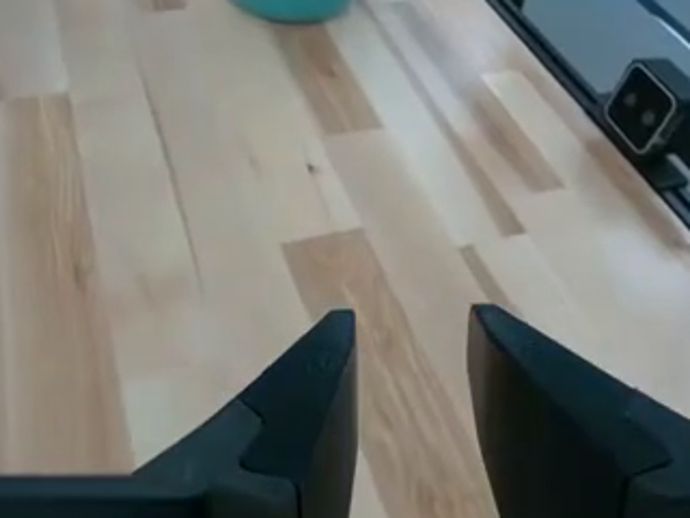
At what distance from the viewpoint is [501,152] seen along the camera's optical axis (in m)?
0.42

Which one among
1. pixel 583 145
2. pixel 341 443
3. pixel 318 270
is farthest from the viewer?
pixel 583 145

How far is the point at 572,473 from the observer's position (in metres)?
0.07

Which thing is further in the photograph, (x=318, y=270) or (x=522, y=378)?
(x=318, y=270)

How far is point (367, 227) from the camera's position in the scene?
1.216 ft

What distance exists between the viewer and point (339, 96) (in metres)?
0.44

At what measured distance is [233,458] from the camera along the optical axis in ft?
0.20

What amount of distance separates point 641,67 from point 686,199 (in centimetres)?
8.3

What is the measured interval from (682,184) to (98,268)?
1.096ft

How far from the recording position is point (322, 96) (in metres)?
0.44

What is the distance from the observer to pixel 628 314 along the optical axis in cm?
35.6

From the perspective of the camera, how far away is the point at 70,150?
14.94 inches

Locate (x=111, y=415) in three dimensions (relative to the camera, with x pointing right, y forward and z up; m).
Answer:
(-0.094, 0.286, -0.063)

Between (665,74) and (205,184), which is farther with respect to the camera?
(665,74)

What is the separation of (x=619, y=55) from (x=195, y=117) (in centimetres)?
194.5

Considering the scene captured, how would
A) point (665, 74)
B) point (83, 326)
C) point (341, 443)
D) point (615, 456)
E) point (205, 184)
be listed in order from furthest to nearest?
1. point (665, 74)
2. point (205, 184)
3. point (83, 326)
4. point (341, 443)
5. point (615, 456)

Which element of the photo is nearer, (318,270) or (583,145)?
(318,270)

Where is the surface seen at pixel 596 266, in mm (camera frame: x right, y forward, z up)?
(135, 375, -4)

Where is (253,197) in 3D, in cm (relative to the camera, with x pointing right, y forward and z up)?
(-4.9, 37.4, 3.3)

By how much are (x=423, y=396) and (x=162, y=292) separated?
0.13 metres

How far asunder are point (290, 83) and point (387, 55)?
0.08 m

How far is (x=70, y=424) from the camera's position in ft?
0.92
